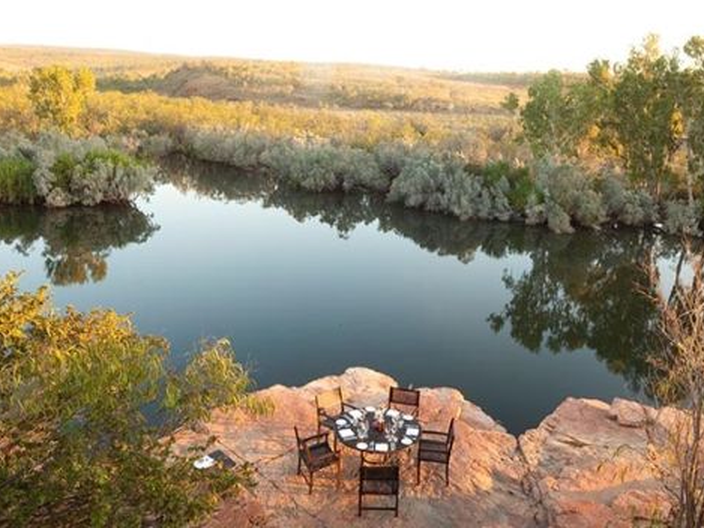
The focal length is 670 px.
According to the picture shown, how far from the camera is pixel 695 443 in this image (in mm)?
8344

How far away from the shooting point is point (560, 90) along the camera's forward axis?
3791cm

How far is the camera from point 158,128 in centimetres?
5777

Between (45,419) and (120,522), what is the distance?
1323 millimetres

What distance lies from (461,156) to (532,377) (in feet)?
79.3

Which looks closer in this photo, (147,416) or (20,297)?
(20,297)

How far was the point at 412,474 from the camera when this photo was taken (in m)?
12.0

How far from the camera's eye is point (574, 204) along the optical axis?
3464 cm

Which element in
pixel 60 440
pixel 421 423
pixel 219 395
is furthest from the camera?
pixel 421 423

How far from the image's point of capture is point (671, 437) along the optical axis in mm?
8978

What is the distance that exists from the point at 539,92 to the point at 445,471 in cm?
3041

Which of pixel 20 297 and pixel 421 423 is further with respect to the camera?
pixel 421 423

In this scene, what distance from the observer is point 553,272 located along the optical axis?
91.2 ft

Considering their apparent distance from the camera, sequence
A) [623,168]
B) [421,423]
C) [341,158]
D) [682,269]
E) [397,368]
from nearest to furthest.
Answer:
1. [421,423]
2. [397,368]
3. [682,269]
4. [623,168]
5. [341,158]

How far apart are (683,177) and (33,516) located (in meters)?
37.9

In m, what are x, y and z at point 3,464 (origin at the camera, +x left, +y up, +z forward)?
(3.65, -2.11, 7.26)

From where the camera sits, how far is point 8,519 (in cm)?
714

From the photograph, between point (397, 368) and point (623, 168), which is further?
point (623, 168)

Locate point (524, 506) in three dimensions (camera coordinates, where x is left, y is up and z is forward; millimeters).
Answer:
(-2995, -4203, 11427)

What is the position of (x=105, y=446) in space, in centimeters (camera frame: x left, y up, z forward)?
(287, -213, 801)

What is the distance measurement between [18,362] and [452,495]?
759cm

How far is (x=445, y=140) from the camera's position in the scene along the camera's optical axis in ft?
151

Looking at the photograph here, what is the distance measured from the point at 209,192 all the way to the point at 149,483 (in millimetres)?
35950
